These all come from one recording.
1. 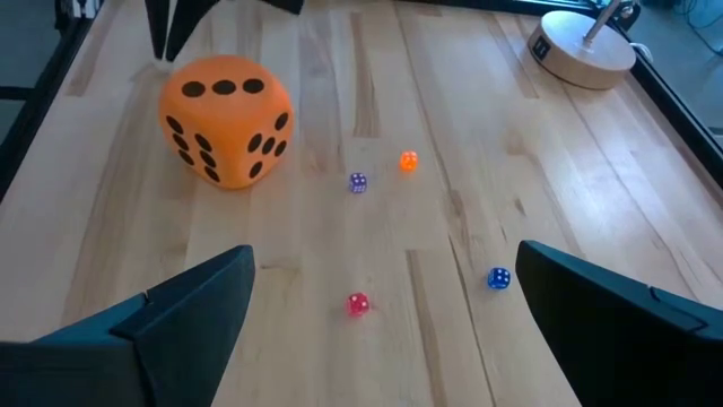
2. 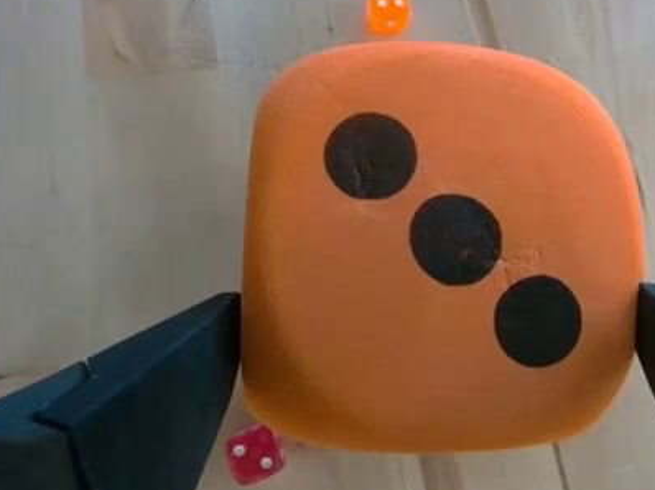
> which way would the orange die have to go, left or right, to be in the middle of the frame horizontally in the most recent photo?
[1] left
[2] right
1
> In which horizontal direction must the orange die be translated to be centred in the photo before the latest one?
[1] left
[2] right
2
